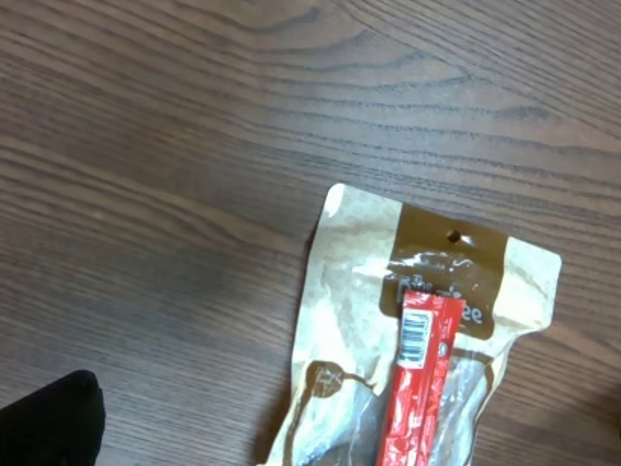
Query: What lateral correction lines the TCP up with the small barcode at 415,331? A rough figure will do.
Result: It comes to 3 centimetres right.
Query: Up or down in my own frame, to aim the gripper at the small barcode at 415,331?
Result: It's down in the gripper's frame.
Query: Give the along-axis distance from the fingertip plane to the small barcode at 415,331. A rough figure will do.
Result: Around 14 centimetres forward.
